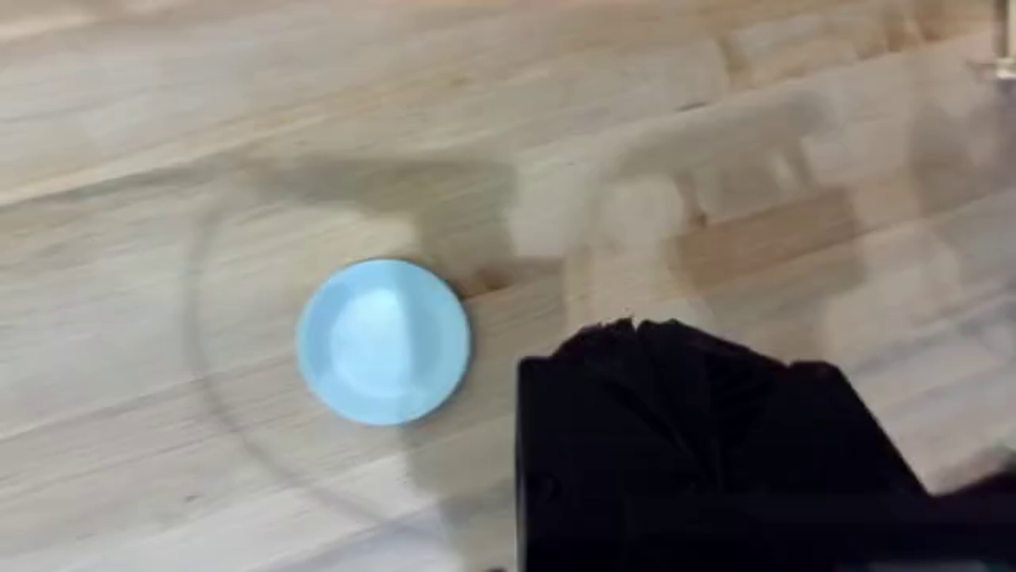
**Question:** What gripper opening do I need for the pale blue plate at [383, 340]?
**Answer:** Roughly 4.7 in.

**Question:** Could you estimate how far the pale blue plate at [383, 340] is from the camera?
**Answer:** That's 15.8 in.

